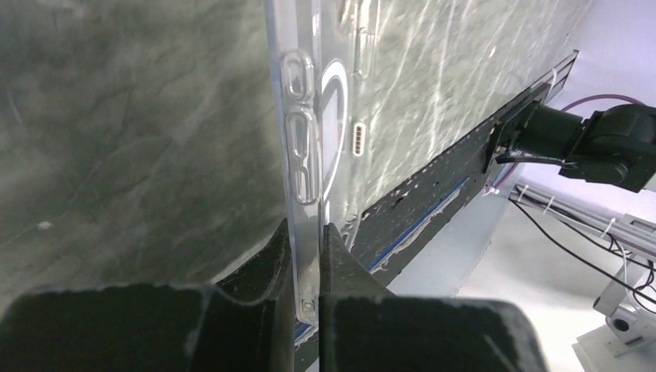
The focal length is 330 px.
### Determine the distance from the surface at 70,111 to the surface at 238,64. Use m. Number only.
0.046

### Determine the distance from the surface at 443,180 to the surface at 595,239. Use m. Number only.
0.577

### Determine the distance from the surface at 231,191 to the surface at 269,74. Use m. Number only.
0.044

### Give the depth of the surface at 595,239 relative to the camera. Use m. Number only.
0.673

### Checking: how far is the surface at 269,74 from my camera right now? Use m. Number only.
0.112

### Could you estimate how far the surface at 443,180 is from the camera? Use m. Number only.
0.314

### Depth check: which is nearer the camera, the surface at 238,64 or the surface at 70,111?
surface at 70,111

### i need the depth for the surface at 231,191
Use m. Number only.
0.123

